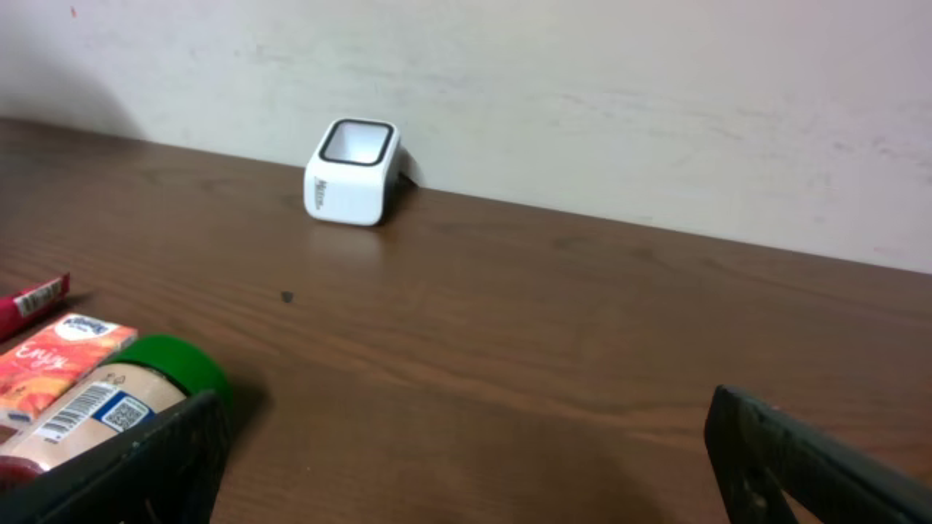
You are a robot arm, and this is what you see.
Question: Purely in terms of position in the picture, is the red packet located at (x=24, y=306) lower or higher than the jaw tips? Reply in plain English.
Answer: In the picture, the red packet located at (x=24, y=306) appears higher than the jaw tips.

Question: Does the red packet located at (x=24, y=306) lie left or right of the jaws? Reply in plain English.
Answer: The side of the gripper that the red packet located at (x=24, y=306) is on is the left.

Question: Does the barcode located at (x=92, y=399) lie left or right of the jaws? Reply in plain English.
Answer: The side of the gripper that the barcode located at (x=92, y=399) is on is the left.

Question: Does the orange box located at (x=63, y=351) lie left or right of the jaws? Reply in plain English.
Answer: The side of the gripper that the orange box located at (x=63, y=351) is on is the left.

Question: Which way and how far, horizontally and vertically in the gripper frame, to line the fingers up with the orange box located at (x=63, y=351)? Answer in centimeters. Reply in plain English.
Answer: To center the orange box located at (x=63, y=351) on the tool axis, the gripper moves 24.5 centimeters left and 9.9 centimeters down.

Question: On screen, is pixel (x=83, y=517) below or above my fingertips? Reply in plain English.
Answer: In the photo, pixel (x=83, y=517) is below the fingertips.

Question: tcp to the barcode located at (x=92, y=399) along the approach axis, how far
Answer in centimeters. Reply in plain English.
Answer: The along-axis distance from the fingertips to the barcode located at (x=92, y=399) works out to 9.3 centimeters.

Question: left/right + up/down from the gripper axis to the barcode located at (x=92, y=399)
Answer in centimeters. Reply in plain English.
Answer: The sideways and vertical offset from the gripper's axis to the barcode located at (x=92, y=399) is 16.8 centimeters left and 7.4 centimeters down.

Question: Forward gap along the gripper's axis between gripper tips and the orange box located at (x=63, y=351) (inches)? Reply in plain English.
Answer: The orange box located at (x=63, y=351) lies ahead of the gripper tips, along the gripper axis, by 6.5 inches.

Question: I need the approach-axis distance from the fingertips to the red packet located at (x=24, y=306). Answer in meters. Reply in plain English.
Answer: Depth-wise, along the approach, the red packet located at (x=24, y=306) lies in front of the fingers by 0.213 meters.

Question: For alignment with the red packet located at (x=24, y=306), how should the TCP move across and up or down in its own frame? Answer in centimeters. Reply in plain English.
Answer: The sideways and vertical offset from the gripper's axis to the red packet located at (x=24, y=306) is 31.1 centimeters left and 9.6 centimeters down.

